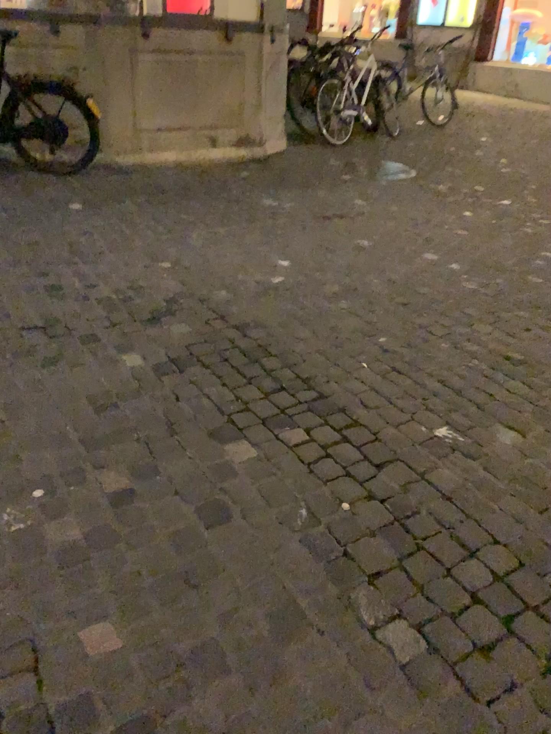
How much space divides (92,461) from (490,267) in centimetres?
269

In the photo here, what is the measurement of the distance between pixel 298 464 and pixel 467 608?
0.63m

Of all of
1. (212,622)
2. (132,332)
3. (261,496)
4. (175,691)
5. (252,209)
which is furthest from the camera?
(252,209)

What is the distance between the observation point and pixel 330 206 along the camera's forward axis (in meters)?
4.50

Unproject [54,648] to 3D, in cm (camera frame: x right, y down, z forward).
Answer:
(-47, 62, 130)

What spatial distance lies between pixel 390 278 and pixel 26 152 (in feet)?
9.42

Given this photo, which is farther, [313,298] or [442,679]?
[313,298]

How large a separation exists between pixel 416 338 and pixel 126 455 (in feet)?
4.65

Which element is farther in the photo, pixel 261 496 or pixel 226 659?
pixel 261 496

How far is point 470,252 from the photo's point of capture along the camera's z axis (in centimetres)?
381

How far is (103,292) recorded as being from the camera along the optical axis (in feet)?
9.54

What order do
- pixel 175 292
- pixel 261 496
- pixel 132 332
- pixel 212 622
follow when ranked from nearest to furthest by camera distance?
pixel 212 622, pixel 261 496, pixel 132 332, pixel 175 292

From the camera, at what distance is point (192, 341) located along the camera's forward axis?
2.54 meters

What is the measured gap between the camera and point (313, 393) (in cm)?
224

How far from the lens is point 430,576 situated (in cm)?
154

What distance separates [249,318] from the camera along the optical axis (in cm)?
277

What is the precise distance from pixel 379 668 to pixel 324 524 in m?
0.42

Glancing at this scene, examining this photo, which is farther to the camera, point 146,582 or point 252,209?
point 252,209

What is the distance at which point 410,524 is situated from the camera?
1.69 metres

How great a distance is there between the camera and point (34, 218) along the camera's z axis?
3764 mm

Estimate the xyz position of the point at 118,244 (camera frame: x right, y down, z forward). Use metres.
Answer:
(-0.90, -0.66, 3.49)

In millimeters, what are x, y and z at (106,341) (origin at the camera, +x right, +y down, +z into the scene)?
(-688, -73, 2490)

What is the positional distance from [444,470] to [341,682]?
2.67ft
